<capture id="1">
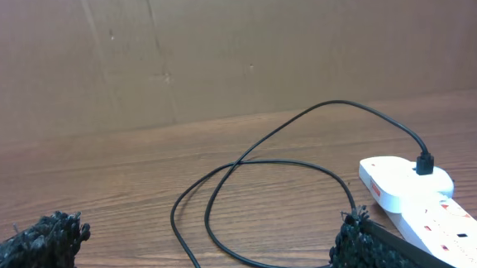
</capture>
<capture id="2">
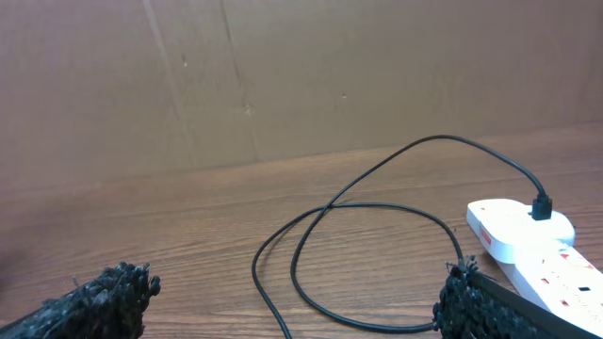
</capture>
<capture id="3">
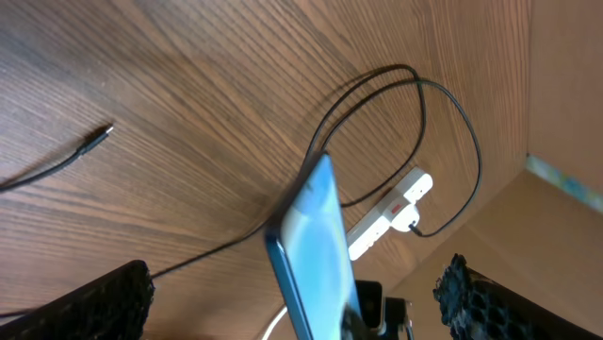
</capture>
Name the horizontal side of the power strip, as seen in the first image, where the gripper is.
left
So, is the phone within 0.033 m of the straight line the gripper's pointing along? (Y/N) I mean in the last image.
Y
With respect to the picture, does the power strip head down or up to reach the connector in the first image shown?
up
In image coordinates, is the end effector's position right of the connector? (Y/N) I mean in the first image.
N
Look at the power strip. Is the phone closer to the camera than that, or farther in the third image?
closer
